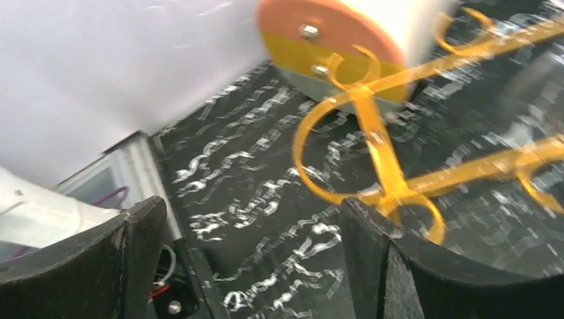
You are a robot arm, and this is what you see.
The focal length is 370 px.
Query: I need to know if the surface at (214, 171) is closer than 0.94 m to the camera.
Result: yes
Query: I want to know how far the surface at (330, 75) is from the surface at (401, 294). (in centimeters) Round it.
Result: approximately 47 cm
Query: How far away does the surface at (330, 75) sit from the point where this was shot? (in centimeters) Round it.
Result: approximately 53 cm
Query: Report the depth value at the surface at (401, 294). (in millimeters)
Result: approximately 84 mm
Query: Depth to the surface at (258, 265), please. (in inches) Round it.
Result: approximately 22 in
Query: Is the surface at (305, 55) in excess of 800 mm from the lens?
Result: no
